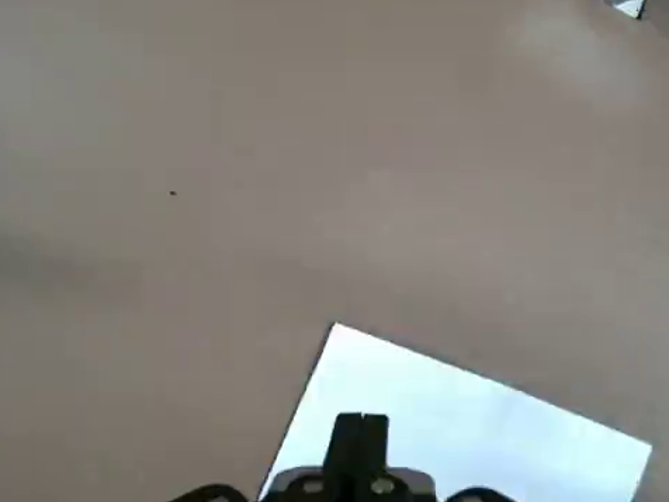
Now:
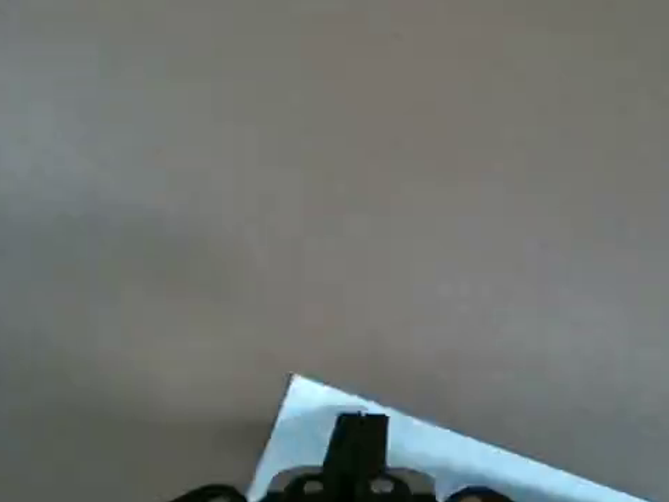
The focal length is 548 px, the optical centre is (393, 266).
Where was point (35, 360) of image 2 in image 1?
[238, 318]
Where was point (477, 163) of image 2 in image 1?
[423, 236]
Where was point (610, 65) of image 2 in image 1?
[488, 190]
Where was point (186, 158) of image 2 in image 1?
[299, 233]
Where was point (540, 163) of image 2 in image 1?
[452, 236]
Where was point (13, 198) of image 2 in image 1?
[229, 251]
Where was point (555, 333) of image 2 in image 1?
[451, 311]
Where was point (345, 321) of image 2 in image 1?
[363, 304]
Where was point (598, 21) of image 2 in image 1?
[485, 169]
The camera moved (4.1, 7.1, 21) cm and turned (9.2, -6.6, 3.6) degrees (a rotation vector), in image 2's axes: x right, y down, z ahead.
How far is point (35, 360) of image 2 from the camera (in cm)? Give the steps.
In image 1: (238, 318)
Lens distortion: small
Corrected for the turn = (238, 318) rotated by (-9.2, 6.6, -3.6) degrees = (307, 414)
Shift in x = 307 - 35 = 272 px
Pixels from centre = 307 - 393 = -86 px
Depth = (focal length × move right - pixels from centre × move ahead) / shift = (548 × 4.1 - (-86) × 21) / 272 = (2246.8 - (-1806)) / 272 = 4052.8 / 272 = 14.9 cm
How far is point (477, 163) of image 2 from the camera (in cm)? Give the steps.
In image 1: (423, 236)
Lens distortion: small
Corrected for the turn = (423, 236) rotated by (-9.2, 6.6, -3.6) degrees = (488, 321)
Shift in y = 321 - 163 = 158 px
Pixels from centre = 321 - 266 = 55 px
Depth = (focal length × move down - pixels from centre × move ahead) / shift = (548 × 7.1 - 55 × 21) / 158 = (3890.8 - 1155) / 158 = 2735.8 / 158 = 17.3 cm
